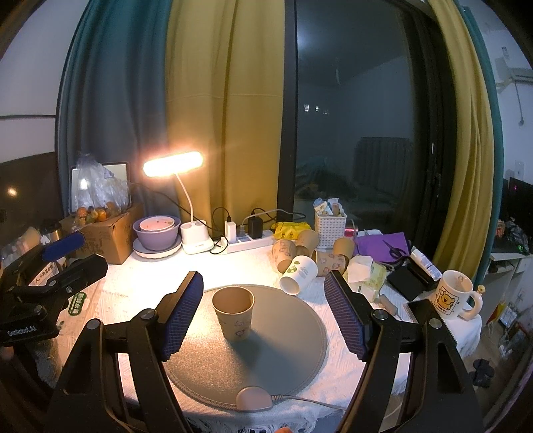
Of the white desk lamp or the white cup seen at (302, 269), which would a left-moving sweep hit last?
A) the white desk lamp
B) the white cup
A)
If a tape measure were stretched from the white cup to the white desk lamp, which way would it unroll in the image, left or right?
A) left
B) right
A)
